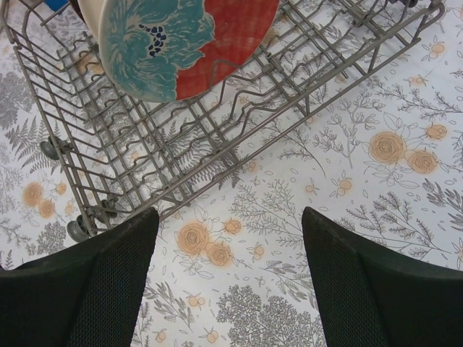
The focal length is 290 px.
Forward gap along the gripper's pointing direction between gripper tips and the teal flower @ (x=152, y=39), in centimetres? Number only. 22.1
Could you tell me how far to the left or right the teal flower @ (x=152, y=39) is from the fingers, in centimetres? left 8.4
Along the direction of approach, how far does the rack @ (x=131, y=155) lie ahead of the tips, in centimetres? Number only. 21.4
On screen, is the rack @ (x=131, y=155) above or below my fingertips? Above
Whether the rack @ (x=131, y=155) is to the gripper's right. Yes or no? No
